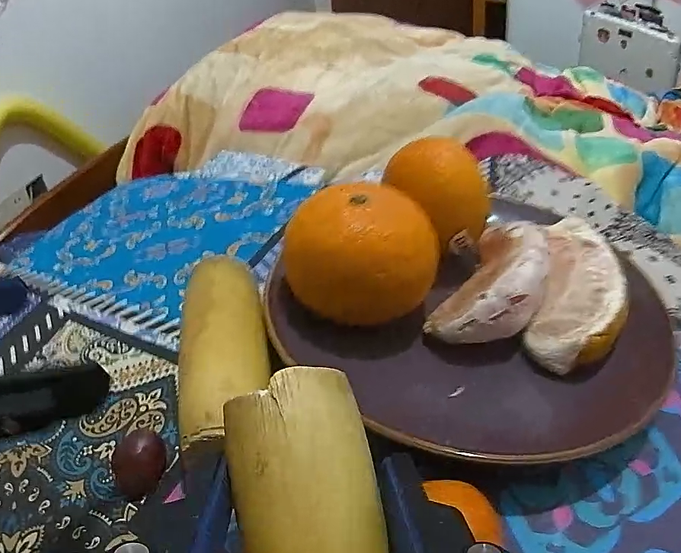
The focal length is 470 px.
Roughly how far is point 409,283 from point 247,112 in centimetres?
49.6

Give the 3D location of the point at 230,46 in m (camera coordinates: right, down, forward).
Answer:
(-0.178, -0.402, 0.731)

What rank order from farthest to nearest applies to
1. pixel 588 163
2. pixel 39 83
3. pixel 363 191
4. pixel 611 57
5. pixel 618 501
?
pixel 611 57
pixel 39 83
pixel 588 163
pixel 363 191
pixel 618 501

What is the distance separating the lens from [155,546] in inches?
2.77

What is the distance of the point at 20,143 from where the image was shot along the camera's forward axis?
1.064 metres

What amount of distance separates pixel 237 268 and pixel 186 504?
0.448 ft

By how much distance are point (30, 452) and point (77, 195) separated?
58.9 centimetres

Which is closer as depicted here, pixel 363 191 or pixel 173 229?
pixel 363 191

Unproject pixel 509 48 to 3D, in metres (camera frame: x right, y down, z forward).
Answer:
(0.370, -0.508, 0.901)

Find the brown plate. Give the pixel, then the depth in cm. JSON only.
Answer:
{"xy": [621, 397], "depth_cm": 15.9}

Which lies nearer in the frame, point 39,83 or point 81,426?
point 81,426

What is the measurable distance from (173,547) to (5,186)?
1.365 metres

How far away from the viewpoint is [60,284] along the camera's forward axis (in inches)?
10.53

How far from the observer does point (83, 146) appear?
1.256 m

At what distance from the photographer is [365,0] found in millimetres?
2392

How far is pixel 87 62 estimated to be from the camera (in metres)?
1.220

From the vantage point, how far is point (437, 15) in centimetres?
227.1

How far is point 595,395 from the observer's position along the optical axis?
16.6 centimetres

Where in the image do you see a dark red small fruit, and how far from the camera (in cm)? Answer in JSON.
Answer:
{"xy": [139, 454], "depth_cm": 15.1}
